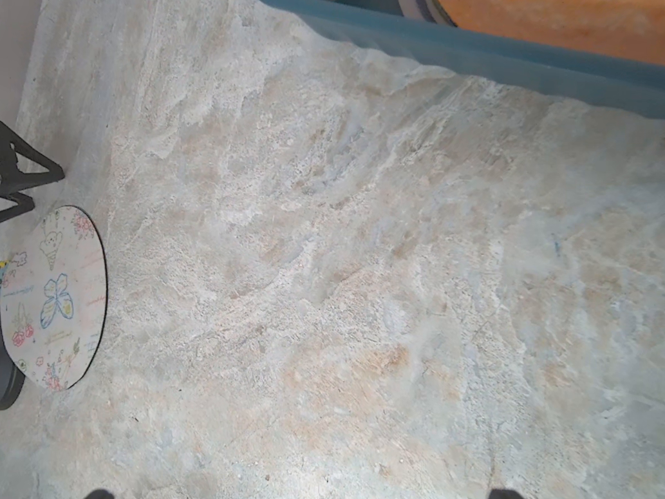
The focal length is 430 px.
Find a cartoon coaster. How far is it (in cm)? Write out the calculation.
Position in the image: (53, 288)
Endpoints: (46, 215), (61, 390)
Size in the image = √((61 - 46)² + (390 - 215)²) = 176 px
True size ≈ 18.5 cm
Depth = focal length × true size / size in the image = 430 × 18.5 / 176 = 45.2 cm
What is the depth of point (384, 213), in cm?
27.3
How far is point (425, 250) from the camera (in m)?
0.256
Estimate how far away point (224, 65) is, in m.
0.365
